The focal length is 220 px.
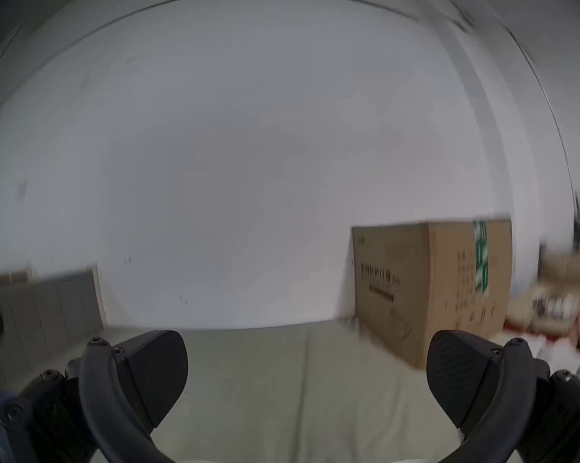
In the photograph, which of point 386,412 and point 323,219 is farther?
point 323,219

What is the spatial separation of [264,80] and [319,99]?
0.349m

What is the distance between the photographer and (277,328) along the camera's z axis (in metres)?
1.032

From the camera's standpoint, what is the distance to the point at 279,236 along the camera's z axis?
109.8cm

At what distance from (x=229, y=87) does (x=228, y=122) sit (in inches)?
9.89

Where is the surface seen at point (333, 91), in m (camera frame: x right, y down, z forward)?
(0.251, -0.853, 1.126)

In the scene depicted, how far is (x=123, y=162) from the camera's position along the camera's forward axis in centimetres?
96.9

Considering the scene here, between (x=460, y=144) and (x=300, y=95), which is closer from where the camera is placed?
(x=300, y=95)

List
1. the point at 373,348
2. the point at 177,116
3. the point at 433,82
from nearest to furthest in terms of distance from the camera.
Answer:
1. the point at 373,348
2. the point at 177,116
3. the point at 433,82

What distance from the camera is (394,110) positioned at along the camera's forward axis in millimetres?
1176

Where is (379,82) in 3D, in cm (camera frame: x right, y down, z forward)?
(59.1, -101.7, 116.4)

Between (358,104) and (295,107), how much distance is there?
39.9 centimetres

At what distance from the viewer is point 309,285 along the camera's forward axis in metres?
1.117

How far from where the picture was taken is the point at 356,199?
1150 mm

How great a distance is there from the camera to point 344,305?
1.146m

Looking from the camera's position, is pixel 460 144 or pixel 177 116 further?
pixel 460 144

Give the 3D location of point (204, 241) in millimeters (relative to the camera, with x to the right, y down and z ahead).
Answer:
(-429, 48, 1045)

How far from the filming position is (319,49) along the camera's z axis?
1117 mm

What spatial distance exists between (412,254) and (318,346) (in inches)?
21.46

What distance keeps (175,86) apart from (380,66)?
1385 mm

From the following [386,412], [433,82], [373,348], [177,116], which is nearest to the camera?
[386,412]

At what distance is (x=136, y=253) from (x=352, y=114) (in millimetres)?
1456

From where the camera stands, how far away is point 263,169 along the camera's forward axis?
1.086 meters
